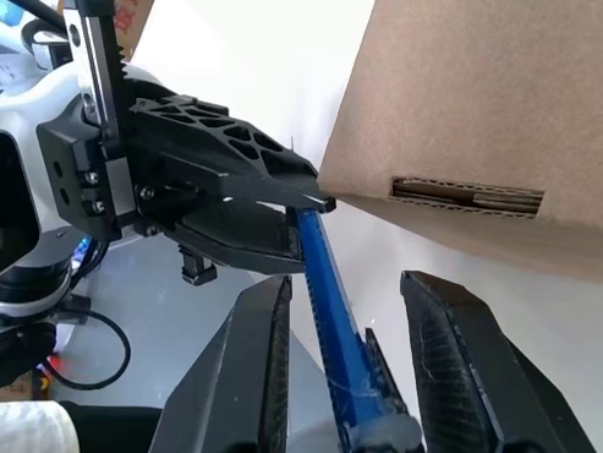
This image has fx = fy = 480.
<question>Distance between the point at [373, 89] and the point at [361, 48] please
Give it in inches. Leave out the unit.</question>
<answer>0.6</answer>
<question>From where the camera stands, is the point at [425, 249] or the point at [373, 89] closer?</question>
<answer>point at [373, 89]</answer>
<question>What's the depth of the point at [361, 48] in this frame? Give it in inches. Leave out the unit.</question>
<answer>5.2</answer>
<question>Say the depth of the point at [157, 225]. Give it in inches. Leave out the unit.</question>
<answer>6.5</answer>
<question>Compare the depth of the point at [403, 16] and the point at [504, 157]. Which is farther?</question>
<answer>point at [403, 16]</answer>
